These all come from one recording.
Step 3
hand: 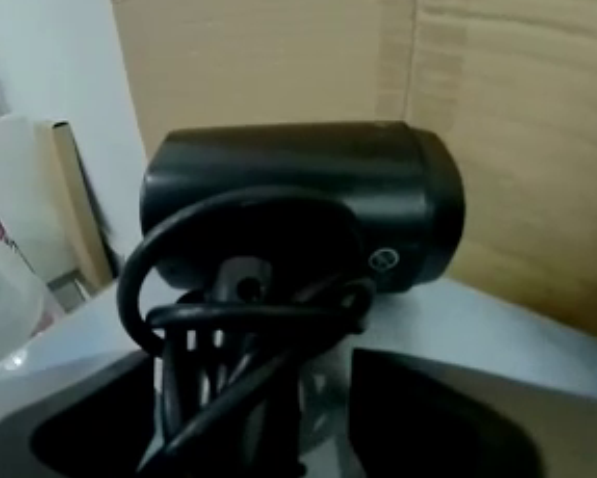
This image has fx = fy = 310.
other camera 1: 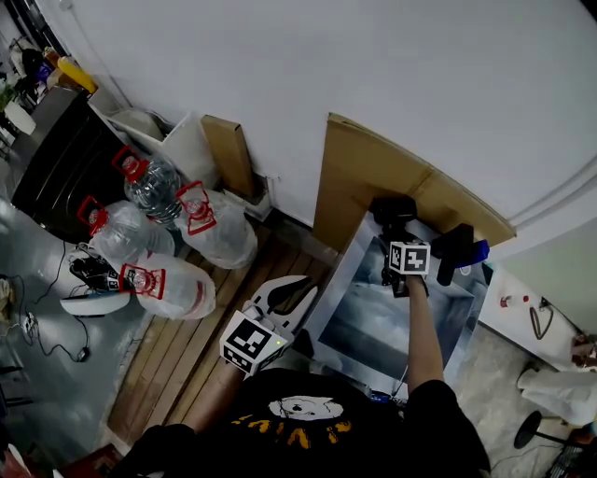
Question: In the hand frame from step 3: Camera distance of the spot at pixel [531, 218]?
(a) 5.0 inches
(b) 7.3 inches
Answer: (a)

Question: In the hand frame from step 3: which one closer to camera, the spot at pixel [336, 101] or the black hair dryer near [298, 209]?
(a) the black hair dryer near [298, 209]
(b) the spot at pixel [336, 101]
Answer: (a)

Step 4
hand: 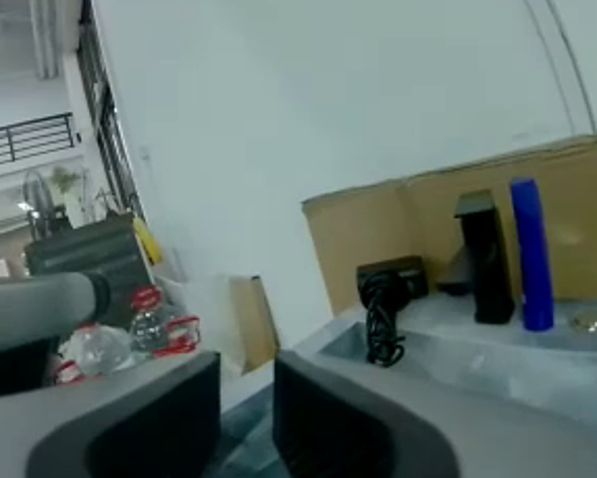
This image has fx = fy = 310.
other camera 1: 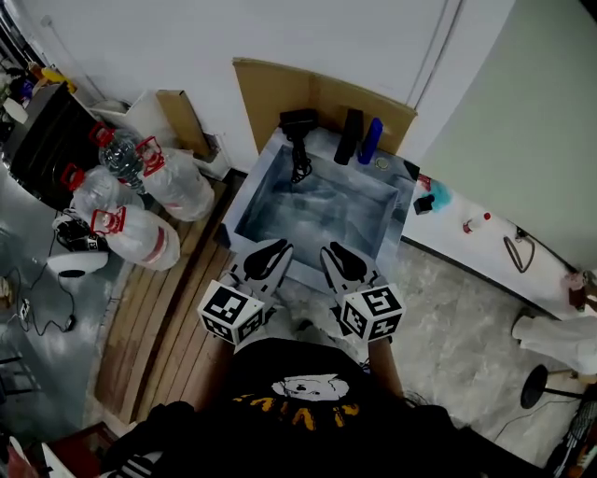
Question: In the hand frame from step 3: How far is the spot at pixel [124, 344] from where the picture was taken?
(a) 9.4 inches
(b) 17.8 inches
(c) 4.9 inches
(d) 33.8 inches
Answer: (c)

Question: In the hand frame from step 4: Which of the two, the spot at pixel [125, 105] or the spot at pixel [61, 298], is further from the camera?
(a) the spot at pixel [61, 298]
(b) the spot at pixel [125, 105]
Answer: (b)

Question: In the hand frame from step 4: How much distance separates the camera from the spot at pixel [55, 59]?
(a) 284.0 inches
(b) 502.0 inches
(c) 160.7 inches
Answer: (c)

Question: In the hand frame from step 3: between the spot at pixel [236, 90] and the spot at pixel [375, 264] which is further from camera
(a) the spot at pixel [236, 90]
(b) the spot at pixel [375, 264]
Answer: (a)

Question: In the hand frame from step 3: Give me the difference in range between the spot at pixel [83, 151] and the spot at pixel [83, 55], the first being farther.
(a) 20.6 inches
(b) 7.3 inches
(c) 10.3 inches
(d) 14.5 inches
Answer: (b)

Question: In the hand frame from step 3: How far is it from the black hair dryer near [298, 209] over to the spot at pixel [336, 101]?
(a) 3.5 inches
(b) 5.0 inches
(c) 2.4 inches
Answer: (a)

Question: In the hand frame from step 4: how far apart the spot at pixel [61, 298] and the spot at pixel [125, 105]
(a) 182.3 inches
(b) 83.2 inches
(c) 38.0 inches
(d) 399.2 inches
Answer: (b)

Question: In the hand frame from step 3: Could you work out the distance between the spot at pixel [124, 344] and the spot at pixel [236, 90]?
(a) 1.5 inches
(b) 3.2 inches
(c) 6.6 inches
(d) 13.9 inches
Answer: (c)

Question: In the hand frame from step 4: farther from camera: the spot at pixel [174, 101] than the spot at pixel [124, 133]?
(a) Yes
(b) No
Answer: (b)

